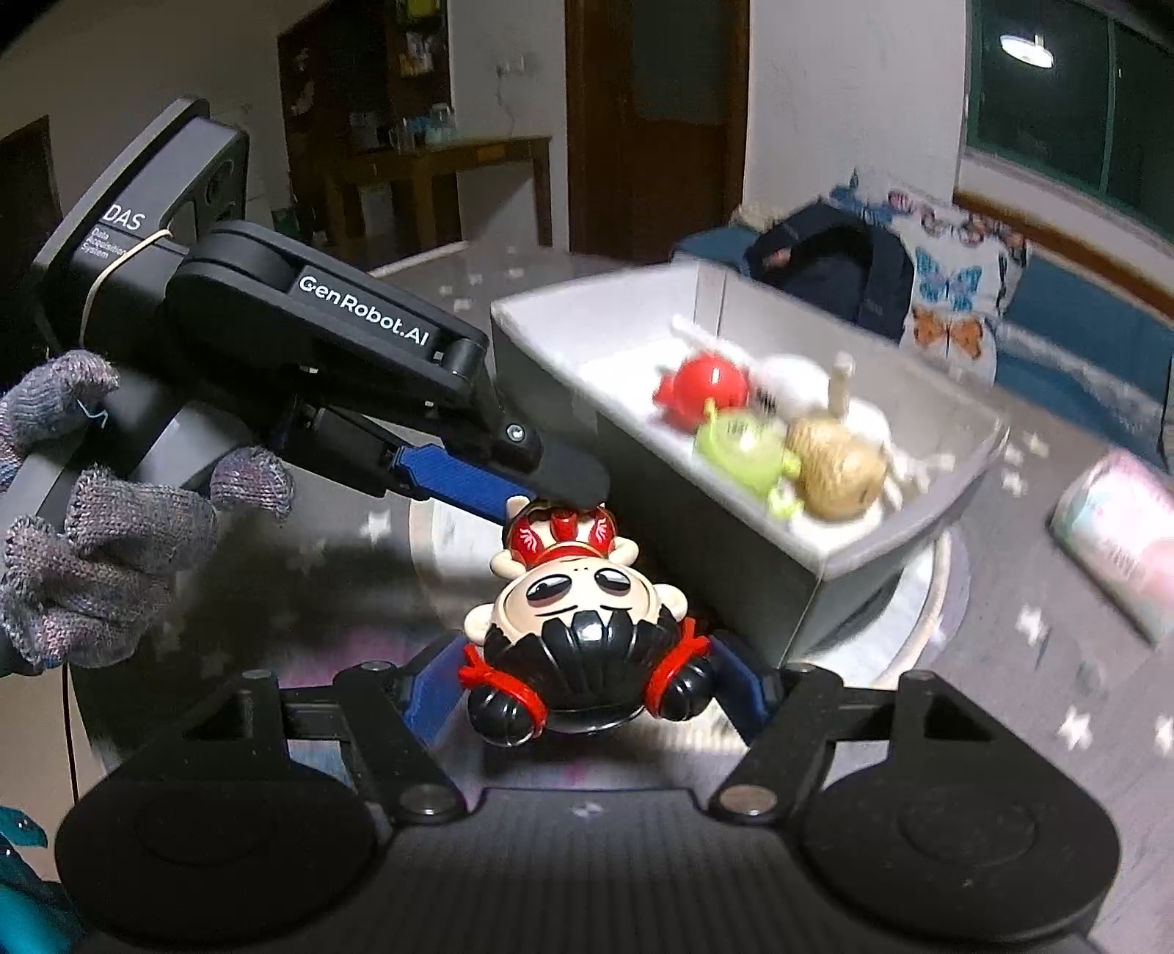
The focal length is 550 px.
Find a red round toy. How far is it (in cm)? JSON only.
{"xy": [706, 376], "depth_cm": 31.7}
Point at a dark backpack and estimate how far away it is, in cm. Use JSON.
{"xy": [845, 266], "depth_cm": 108.1}
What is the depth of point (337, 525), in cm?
29.2
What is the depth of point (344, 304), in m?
0.11
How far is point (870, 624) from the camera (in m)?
0.24
